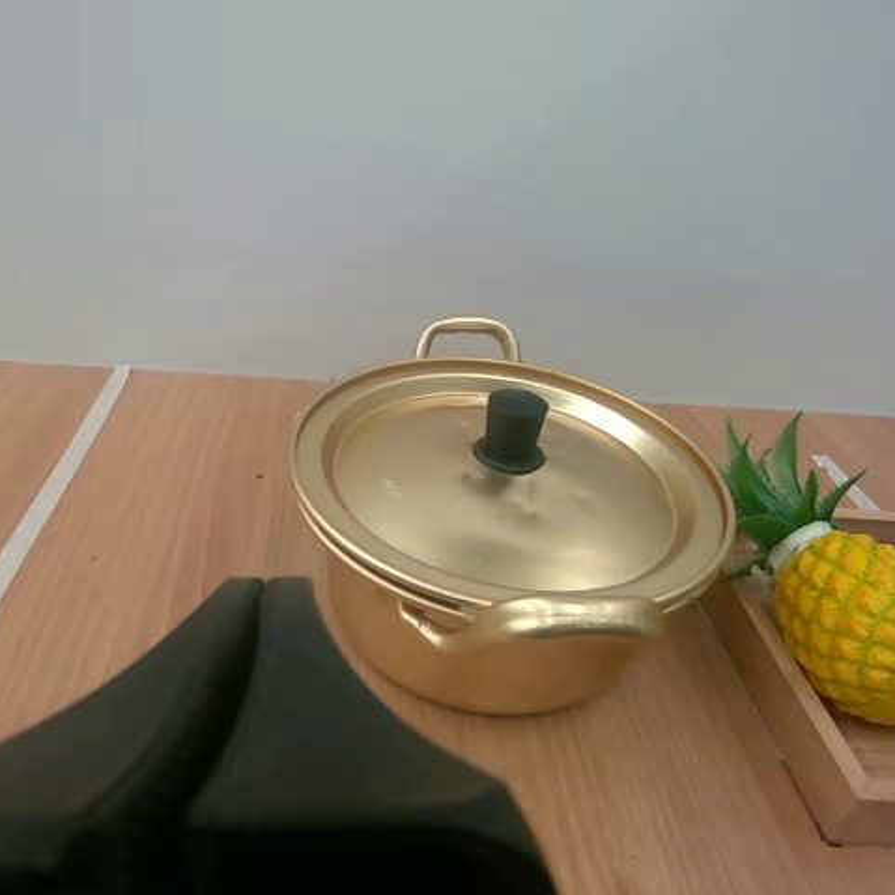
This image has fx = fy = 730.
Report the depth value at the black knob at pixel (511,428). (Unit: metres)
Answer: around 0.27 metres
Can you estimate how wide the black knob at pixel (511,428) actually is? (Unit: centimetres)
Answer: around 2 centimetres
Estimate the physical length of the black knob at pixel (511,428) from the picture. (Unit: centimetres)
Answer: around 3 centimetres
